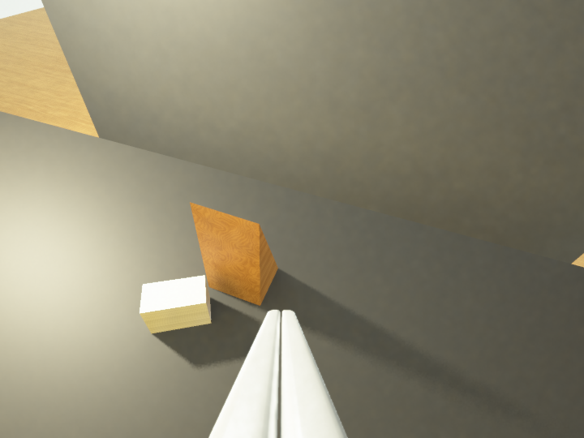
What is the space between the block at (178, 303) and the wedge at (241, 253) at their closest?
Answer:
~1.4 centimetres
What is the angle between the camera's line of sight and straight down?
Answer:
~44°
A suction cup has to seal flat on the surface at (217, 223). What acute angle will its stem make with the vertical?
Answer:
~90°
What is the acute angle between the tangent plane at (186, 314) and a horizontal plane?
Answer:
~90°
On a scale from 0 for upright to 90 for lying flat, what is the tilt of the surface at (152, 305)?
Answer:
~90°
